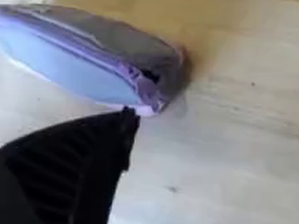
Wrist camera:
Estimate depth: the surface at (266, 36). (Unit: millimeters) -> ~501mm
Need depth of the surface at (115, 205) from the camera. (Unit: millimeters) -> ~528mm
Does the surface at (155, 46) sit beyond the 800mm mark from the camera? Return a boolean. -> false
